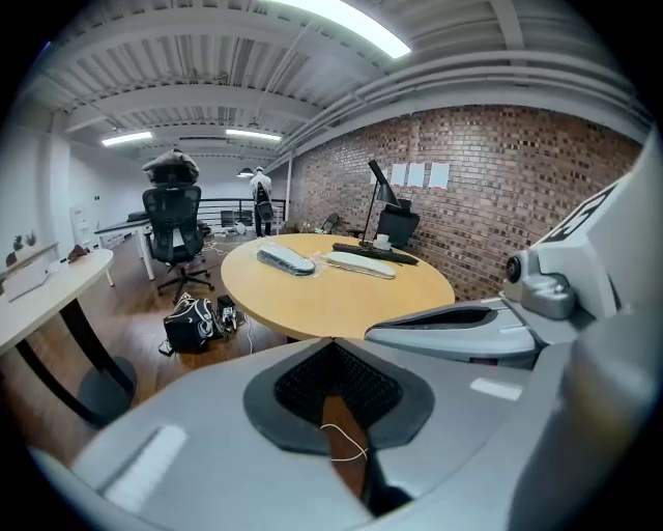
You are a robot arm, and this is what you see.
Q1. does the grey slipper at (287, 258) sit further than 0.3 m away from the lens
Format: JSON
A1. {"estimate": true}

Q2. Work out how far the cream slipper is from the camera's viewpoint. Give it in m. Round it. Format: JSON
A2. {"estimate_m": 0.6}

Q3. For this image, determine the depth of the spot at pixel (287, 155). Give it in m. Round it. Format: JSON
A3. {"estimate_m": 4.4}

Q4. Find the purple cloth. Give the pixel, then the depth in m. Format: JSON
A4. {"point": null, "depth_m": null}

